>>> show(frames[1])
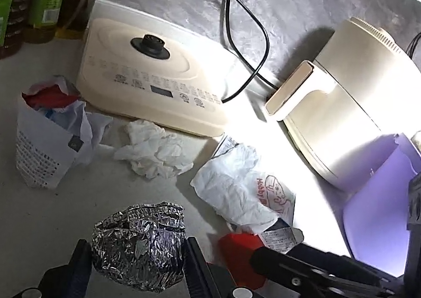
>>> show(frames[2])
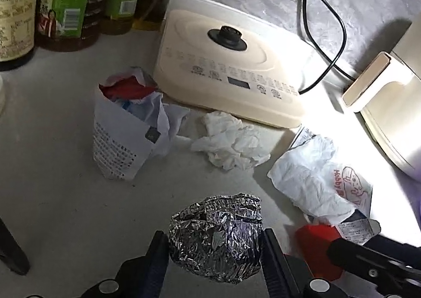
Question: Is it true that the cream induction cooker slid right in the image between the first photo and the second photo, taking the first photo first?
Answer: yes

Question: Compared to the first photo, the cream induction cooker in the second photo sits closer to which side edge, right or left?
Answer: right

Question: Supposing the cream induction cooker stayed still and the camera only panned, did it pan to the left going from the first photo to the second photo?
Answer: yes

